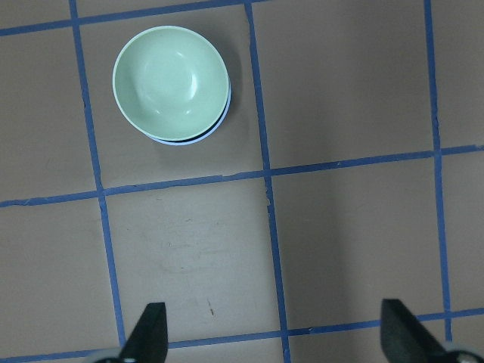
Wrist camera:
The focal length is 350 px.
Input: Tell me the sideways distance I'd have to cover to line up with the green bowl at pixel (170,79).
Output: Roughly 11.5 centimeters left for the green bowl.
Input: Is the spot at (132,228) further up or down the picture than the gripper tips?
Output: In the picture, the spot at (132,228) appears further up.
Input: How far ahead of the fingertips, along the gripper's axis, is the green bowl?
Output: 33.6 centimeters from the fingertips.
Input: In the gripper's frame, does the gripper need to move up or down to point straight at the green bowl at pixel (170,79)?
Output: You'd move up.
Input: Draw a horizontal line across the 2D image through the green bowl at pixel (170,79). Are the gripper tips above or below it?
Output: The gripper tips appear below the green bowl at pixel (170,79) in the 2D image.
